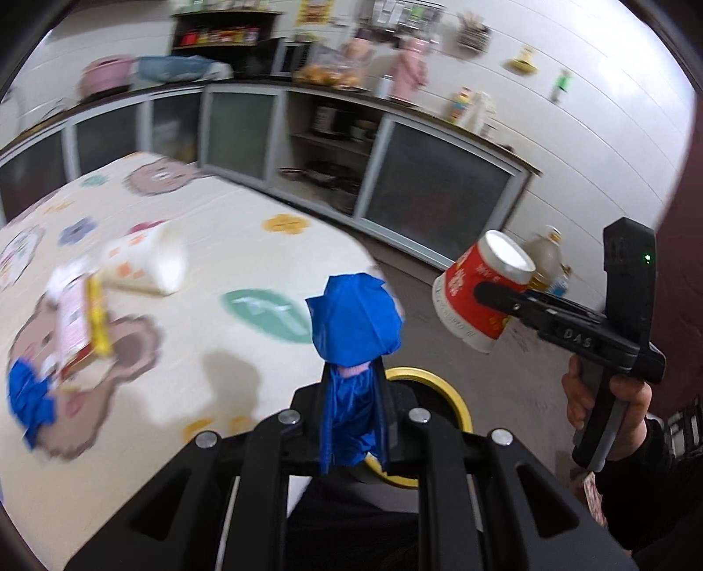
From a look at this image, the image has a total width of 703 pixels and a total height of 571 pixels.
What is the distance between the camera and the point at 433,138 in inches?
35.78

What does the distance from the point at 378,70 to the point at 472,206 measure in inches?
41.18

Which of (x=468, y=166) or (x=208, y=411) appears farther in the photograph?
(x=468, y=166)

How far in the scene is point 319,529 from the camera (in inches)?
7.00

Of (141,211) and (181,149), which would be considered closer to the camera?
(141,211)

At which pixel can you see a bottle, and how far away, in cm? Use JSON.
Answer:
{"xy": [547, 258], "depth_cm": 125.0}

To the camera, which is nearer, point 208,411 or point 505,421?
point 208,411

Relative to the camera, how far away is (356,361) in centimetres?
9.9

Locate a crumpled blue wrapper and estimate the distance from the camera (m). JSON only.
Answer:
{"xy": [356, 320], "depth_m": 0.100}

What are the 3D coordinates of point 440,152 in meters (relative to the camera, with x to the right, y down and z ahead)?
(0.357, -0.591, 0.935)

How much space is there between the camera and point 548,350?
3.941 ft

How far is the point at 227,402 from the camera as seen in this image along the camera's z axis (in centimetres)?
18.4

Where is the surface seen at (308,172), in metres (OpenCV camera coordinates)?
(-0.258, -0.753, 1.469)

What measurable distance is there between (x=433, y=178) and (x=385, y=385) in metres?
1.12

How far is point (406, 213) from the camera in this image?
1.16 meters

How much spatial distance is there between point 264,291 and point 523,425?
42.78 inches

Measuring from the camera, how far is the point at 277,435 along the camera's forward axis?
0.217 ft

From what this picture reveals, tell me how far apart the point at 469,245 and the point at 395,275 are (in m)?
0.38

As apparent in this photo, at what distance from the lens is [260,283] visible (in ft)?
0.94
